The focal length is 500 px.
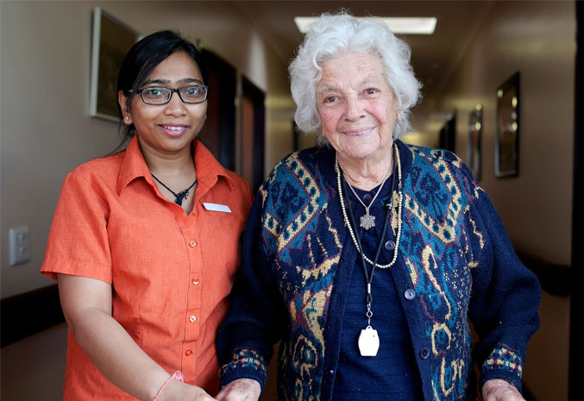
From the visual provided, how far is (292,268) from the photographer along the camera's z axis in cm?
140

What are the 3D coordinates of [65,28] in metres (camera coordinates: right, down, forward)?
(-1.03, -0.78, 2.30)

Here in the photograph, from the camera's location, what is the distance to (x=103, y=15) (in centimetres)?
258

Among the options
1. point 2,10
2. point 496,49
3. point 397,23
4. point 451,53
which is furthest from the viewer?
point 451,53

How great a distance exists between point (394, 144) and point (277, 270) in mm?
536

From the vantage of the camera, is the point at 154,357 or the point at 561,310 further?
the point at 561,310

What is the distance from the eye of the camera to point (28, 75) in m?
2.04

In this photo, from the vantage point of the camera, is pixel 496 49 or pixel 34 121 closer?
pixel 34 121

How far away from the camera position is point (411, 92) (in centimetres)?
150

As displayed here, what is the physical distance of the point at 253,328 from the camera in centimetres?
148

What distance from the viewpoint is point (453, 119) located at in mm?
8547

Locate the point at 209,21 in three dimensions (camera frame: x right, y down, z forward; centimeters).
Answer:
(-73, -159, 446)

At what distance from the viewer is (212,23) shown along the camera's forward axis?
4562 millimetres

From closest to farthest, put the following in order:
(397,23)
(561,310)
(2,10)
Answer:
(2,10)
(561,310)
(397,23)

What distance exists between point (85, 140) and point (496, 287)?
200 cm

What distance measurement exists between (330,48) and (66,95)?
147 cm

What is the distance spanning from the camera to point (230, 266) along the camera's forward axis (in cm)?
149

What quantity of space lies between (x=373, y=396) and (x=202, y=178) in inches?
30.8

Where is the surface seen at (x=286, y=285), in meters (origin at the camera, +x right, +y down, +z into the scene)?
(-0.01, 0.24, 1.42)

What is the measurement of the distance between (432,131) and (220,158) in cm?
810

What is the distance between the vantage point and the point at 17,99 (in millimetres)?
1985

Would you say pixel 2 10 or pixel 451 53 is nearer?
pixel 2 10

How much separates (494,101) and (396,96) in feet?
13.0
